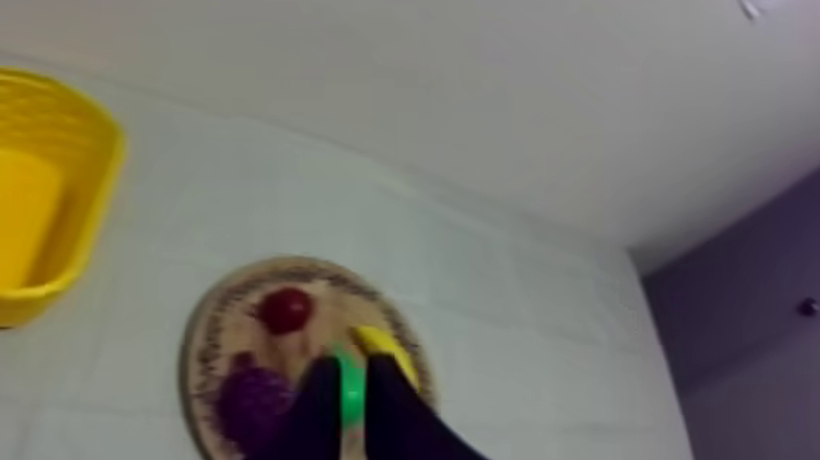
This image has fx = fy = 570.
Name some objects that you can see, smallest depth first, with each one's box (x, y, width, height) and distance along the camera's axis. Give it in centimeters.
- red toy fruit: [256, 287, 59, 48]; 60.7 cm
- yellow toy banana: [352, 326, 67, 64]; 67.6 cm

